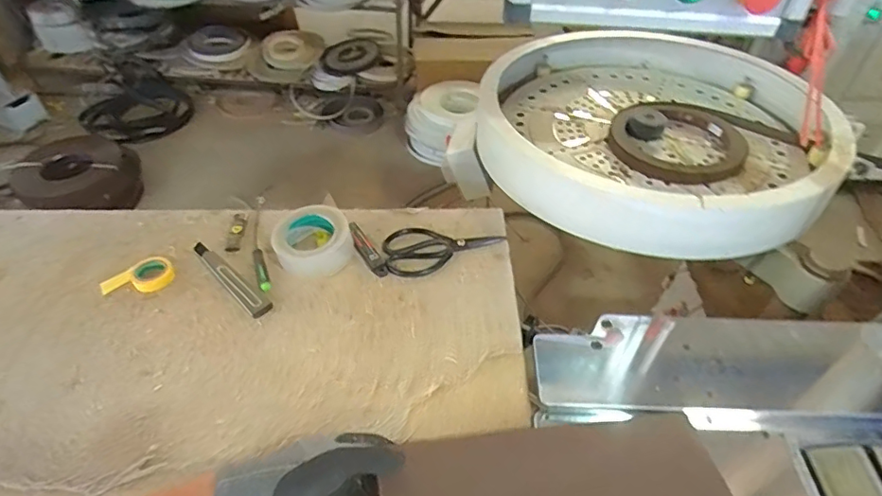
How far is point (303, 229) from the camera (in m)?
0.793
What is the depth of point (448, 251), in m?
0.828
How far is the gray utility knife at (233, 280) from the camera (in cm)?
79.1
